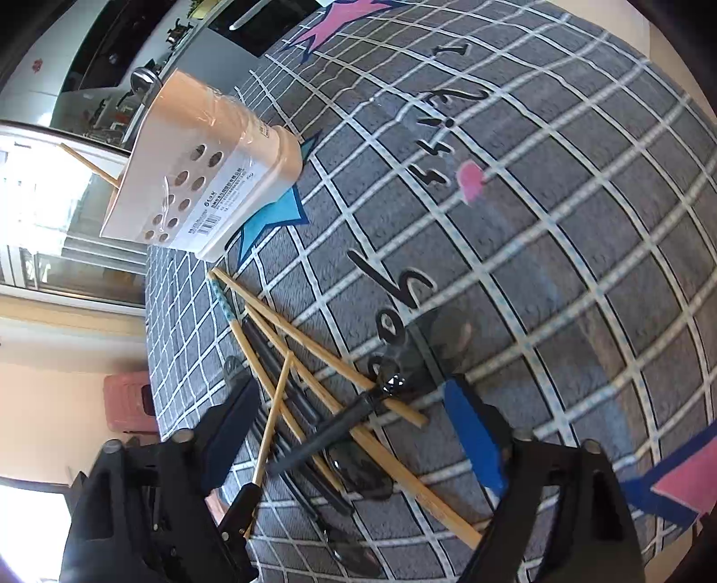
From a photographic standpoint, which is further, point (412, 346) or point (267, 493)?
point (267, 493)

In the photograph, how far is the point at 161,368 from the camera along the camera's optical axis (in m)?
0.358

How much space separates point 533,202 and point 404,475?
0.149 meters

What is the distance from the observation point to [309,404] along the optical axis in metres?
0.166

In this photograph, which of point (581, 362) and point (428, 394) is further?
point (428, 394)

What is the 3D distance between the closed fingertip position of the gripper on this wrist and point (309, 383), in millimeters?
44

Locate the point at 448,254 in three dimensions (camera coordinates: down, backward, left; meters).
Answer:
(-0.025, -0.127, -0.048)

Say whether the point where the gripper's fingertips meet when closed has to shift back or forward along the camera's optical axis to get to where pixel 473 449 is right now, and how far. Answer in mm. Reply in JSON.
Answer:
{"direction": "back", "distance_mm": 53}

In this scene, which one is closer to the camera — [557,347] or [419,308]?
[557,347]

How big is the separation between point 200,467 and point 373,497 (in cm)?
11.1

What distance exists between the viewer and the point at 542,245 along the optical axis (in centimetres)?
10.0

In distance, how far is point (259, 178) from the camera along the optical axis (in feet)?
0.628

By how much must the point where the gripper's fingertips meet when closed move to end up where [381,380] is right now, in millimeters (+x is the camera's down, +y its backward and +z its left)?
(2, -10, -15)

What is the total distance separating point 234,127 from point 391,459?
0.229m

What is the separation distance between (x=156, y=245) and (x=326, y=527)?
10.94 inches

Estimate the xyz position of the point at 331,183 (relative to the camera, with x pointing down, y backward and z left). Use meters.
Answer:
(-0.086, -0.179, 0.013)

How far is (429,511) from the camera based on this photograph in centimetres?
11.2

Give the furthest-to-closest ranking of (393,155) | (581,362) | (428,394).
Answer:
(393,155), (428,394), (581,362)

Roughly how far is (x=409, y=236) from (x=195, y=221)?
0.180 metres

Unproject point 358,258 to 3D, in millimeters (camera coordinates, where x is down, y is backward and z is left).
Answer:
(-28, -158, -4)

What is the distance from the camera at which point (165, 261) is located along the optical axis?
0.396 metres

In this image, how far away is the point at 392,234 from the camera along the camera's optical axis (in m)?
0.147

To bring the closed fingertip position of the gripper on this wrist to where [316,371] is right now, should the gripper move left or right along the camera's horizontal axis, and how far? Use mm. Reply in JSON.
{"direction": "left", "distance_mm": 23}

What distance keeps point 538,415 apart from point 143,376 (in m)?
1.621

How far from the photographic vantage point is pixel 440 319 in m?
0.126

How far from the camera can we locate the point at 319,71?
0.219 meters

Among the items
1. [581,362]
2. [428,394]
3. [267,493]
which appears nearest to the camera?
[581,362]
